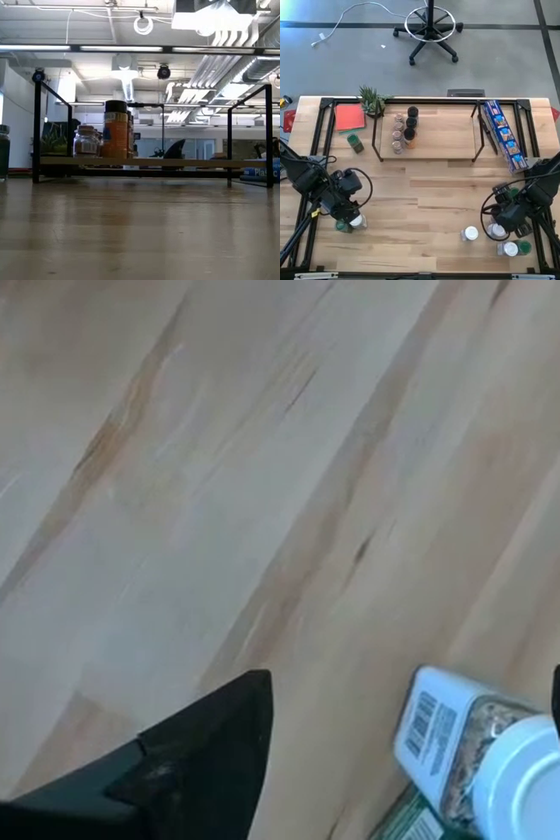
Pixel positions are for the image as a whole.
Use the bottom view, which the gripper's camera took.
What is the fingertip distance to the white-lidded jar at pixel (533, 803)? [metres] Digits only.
0.06
